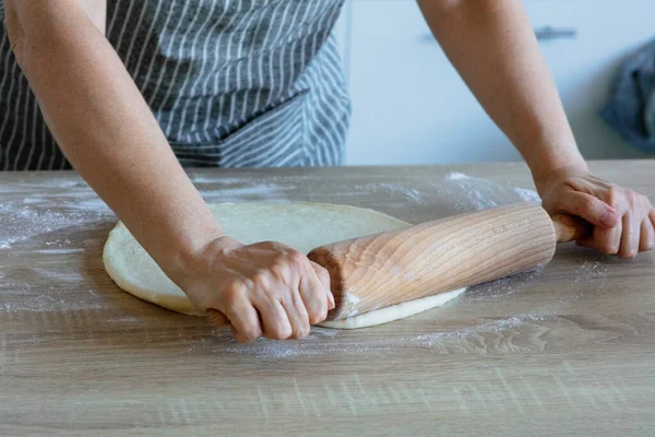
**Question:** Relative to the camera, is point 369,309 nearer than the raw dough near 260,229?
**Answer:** Yes

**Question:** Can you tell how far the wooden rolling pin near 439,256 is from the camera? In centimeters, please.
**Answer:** 112 centimeters

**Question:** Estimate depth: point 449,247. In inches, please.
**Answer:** 44 inches

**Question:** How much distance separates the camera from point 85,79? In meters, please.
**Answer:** 1.07 meters

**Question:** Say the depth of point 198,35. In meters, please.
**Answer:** 1.37 meters

